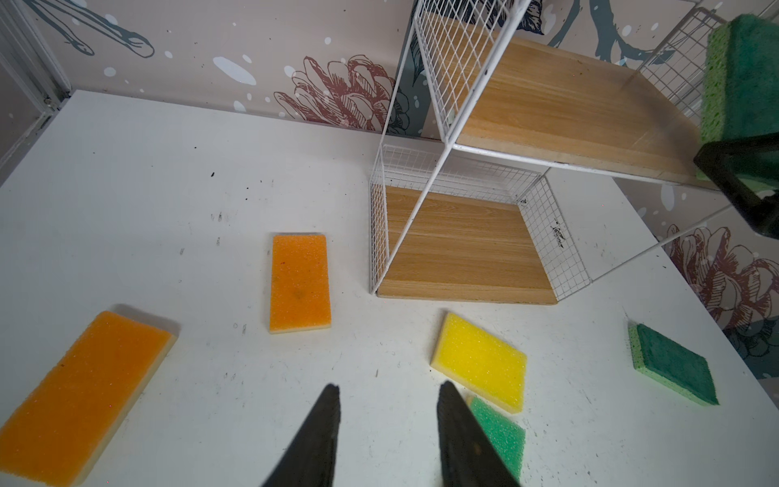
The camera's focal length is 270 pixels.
Does a move to the right take the gripper toward the loose yellow sponge at (480,362)? Answer: Yep.
Hey, can you tell whether the gripper is left or right of the loose light green sponge at (499,434) in this picture? Answer: left
Would a 10 inches forward shift leave the gripper's fingertips beyond the loose light green sponge at (499,434)? Answer: Yep.
